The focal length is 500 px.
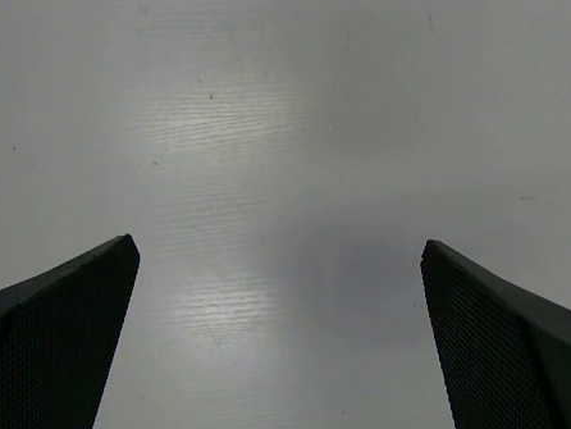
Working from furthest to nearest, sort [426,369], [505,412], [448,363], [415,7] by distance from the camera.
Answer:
[426,369]
[415,7]
[448,363]
[505,412]

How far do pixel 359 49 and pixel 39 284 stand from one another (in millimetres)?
316

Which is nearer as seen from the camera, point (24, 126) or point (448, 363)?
point (448, 363)

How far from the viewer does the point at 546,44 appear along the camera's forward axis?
1.214 feet

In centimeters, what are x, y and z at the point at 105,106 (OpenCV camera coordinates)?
(-13.4, -8.0, 37.2)

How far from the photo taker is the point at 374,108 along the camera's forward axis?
0.373 metres

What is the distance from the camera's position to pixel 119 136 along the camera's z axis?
14.71 inches

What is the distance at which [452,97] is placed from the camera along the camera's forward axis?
0.373 metres

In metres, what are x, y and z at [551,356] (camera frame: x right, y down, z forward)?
(0.039, 0.021, 0.074)

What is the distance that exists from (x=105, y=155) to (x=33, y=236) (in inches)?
3.21

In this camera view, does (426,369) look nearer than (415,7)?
No

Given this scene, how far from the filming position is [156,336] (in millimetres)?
389

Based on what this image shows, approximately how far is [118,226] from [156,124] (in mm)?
81

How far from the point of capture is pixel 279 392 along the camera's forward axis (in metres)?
0.394

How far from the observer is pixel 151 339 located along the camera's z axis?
15.30 inches

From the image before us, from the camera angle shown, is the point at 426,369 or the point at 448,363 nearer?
the point at 448,363

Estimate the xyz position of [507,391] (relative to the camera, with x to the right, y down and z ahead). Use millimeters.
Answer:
(40, 32, 90)

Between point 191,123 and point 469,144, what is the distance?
211mm

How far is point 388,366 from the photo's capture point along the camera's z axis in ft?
1.289

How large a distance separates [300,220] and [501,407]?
0.291 metres

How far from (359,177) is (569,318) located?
293 millimetres

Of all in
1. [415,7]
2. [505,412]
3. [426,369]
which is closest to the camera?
[505,412]

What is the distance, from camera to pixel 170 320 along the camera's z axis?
38.7 centimetres
